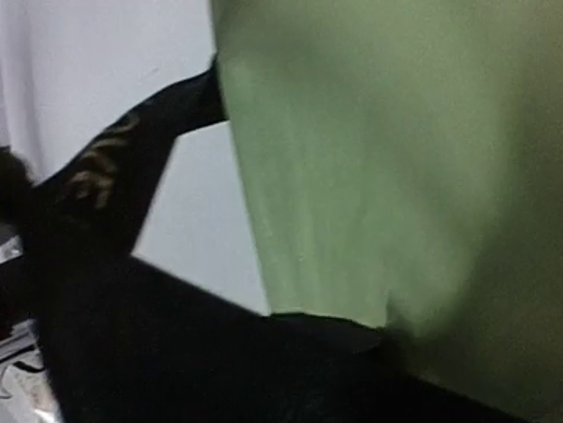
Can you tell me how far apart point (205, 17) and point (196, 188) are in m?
0.086

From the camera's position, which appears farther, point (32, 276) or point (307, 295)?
point (307, 295)

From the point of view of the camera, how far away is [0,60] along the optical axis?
514mm

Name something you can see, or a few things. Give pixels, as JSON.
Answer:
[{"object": "paper", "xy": [503, 76]}]

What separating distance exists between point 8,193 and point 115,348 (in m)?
0.032

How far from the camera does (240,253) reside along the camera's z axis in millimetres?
246

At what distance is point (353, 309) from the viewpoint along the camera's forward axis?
0.179 metres

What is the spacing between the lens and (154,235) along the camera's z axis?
316 millimetres

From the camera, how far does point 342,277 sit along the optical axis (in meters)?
0.179

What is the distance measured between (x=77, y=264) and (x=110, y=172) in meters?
0.034

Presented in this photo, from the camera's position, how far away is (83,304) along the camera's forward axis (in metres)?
0.071

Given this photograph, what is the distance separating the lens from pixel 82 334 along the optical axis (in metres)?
0.069

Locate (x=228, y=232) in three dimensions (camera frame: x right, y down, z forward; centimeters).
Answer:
(-2.6, 1.0, 24.8)

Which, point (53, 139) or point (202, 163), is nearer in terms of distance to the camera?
point (202, 163)

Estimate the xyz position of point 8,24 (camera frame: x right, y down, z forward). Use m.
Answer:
(-0.282, -0.186, 0.458)

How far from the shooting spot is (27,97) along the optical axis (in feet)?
1.497

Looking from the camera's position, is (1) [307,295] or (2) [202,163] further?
(2) [202,163]

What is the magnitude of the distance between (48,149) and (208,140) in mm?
277
